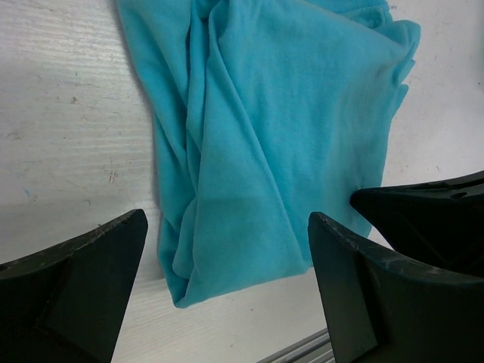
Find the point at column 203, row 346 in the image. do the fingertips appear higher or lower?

higher

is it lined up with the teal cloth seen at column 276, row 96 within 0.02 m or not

no

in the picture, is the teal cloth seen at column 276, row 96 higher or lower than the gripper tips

higher

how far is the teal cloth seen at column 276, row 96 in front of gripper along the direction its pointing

approximately 0.064 m

